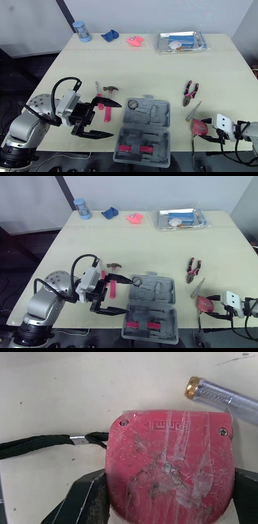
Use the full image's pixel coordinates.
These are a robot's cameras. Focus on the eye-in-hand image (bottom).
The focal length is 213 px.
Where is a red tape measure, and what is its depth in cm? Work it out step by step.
Position in the image: (168, 486)
Endpoints: (106, 472), (234, 472)
Span in the image = 234 − 106 = 128 px
Actual span ≈ 5.5 cm
Distance from the camera = focal length × actual span ÷ span in the image = 213 × 5.5 ÷ 128 = 9.2 cm
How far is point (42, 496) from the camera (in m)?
0.111
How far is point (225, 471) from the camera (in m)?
0.089
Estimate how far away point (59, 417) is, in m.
0.123
